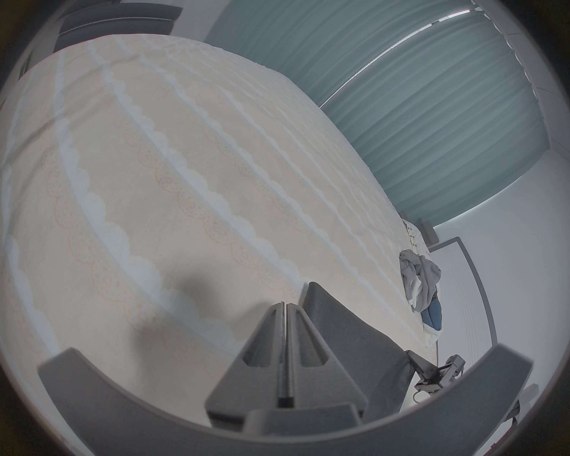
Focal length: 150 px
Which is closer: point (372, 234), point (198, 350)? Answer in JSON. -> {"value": "point (198, 350)"}
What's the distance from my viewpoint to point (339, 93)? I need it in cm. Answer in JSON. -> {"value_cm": 98.9}
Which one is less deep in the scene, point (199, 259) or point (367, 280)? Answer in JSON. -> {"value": "point (199, 259)"}
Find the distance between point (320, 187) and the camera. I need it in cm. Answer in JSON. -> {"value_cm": 25.9}
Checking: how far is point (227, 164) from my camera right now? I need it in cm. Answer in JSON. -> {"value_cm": 14.7}
